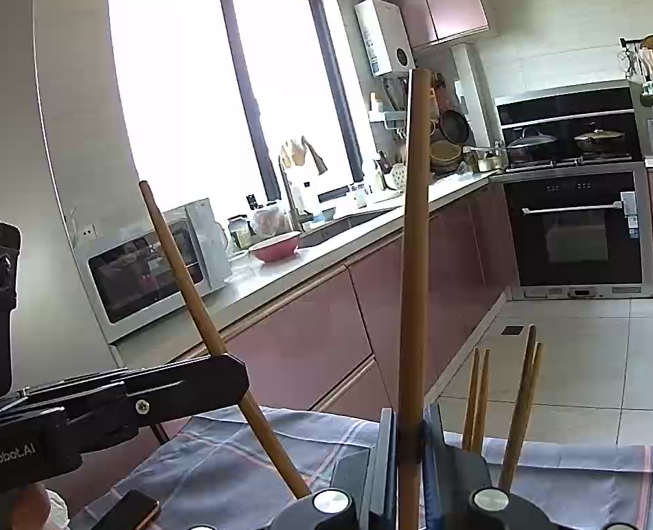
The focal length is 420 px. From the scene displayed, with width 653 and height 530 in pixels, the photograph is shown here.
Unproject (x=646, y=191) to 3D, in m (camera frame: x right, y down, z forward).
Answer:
(1.609, -0.443, 1.696)

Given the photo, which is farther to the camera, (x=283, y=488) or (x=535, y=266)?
(x=535, y=266)

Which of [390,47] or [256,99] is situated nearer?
[256,99]

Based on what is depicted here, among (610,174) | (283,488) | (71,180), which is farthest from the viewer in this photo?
(610,174)

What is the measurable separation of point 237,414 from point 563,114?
2530mm

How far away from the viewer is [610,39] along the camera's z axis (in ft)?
6.36

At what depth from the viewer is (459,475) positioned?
3.21 inches

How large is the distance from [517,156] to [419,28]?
3.669 feet

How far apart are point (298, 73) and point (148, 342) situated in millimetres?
1858

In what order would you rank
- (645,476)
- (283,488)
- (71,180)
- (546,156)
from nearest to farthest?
(645,476), (283,488), (71,180), (546,156)

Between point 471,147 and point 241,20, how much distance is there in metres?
1.70

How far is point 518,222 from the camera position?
2242 mm

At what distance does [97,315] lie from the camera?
2.156 ft

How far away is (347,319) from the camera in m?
1.28

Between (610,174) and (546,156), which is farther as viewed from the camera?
(546,156)

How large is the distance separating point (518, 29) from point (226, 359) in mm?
2986

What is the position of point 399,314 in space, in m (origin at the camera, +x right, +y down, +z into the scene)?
(0.261, 0.176, 1.496)

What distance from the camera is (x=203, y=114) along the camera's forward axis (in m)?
1.75

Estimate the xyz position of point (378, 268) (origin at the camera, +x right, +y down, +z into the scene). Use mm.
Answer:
(177, 13, 1428)

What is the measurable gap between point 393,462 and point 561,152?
256.6cm

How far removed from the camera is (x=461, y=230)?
1998mm

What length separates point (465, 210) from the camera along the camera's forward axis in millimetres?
2040

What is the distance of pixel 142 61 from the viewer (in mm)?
1482
